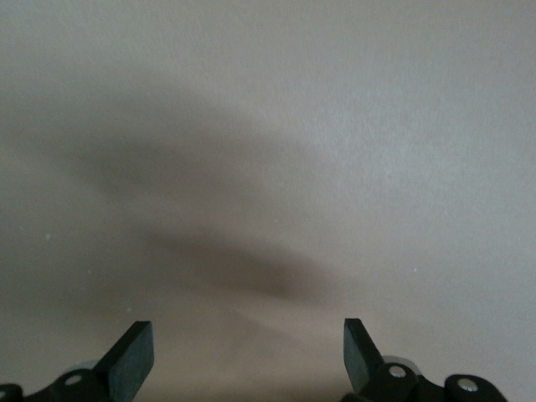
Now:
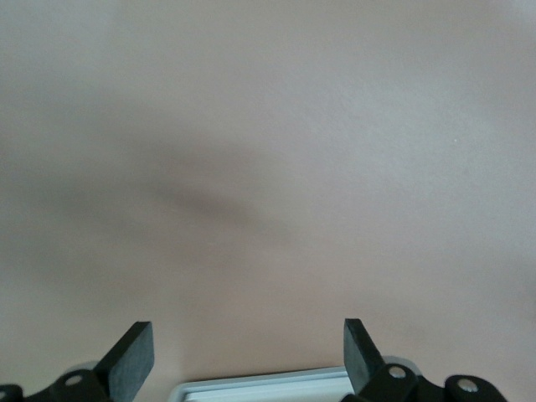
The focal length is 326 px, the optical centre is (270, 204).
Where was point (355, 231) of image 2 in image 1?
[436, 301]
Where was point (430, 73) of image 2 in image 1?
out of view
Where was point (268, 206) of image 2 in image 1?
[257, 242]
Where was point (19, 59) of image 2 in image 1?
out of view
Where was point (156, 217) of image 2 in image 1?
[14, 252]
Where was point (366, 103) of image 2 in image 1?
[493, 21]
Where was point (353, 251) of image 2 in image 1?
[428, 341]
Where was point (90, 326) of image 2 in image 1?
out of view
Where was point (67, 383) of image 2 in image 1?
on the gripper
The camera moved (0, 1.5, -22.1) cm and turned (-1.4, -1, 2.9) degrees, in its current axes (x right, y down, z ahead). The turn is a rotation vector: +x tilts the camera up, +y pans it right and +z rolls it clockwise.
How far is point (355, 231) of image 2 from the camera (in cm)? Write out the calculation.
Match in image 1: (436, 301)
Lens distortion: small
Corrected for the turn = (436, 301) rotated by (1.4, 1, -2.9) degrees = (447, 285)
Parallax in x = 447 - 355 = 92 px
Pixels from centre = 447 - 270 = 177 px
Depth = (focal length · move right - pixels from centre · move ahead) / parallax = (326 · 0 - 177 · (-22.1)) / 92 = (0 - (-3911.7)) / 92 = 3911.7 / 92 = 42.5 cm
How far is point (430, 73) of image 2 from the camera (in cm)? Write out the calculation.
Match in image 1: out of view, so can't triangulate
Estimated depth ≈ 37.5 cm
